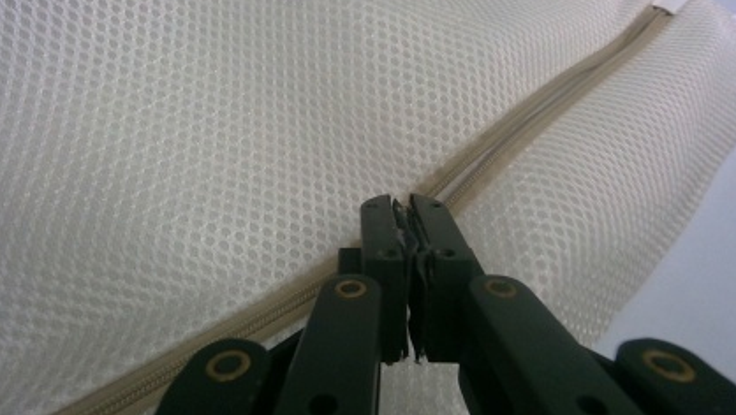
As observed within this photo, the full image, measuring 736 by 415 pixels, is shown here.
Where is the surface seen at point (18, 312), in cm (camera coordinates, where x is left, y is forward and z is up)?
(7.8, 8.5, -2.3)

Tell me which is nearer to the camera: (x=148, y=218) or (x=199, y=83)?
(x=148, y=218)

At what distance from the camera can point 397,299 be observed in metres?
0.076

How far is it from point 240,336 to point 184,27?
10.5 centimetres

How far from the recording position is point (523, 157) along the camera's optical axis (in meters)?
0.137

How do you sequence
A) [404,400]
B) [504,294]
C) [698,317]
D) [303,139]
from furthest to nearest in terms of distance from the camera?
[698,317]
[303,139]
[404,400]
[504,294]

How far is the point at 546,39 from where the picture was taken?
0.179 meters

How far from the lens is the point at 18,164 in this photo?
10.6 cm

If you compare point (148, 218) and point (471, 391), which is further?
point (148, 218)

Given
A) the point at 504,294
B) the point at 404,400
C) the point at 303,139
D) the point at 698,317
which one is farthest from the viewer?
the point at 698,317

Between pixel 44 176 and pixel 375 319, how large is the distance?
0.307ft

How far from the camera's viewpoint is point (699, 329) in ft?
0.497

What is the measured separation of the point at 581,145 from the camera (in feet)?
0.507

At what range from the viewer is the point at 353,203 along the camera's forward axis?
0.114 meters

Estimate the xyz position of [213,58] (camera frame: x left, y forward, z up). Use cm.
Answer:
(5.4, 13.2, 5.2)

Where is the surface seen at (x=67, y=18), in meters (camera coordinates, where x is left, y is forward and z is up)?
(0.094, 0.118, 0.059)

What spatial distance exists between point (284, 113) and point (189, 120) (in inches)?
1.23

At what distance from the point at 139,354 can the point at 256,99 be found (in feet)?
0.288

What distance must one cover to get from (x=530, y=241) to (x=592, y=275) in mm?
36

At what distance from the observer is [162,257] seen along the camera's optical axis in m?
0.092

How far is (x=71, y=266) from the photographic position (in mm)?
89

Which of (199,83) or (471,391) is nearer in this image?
(471,391)

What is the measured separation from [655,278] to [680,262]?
0.017 metres
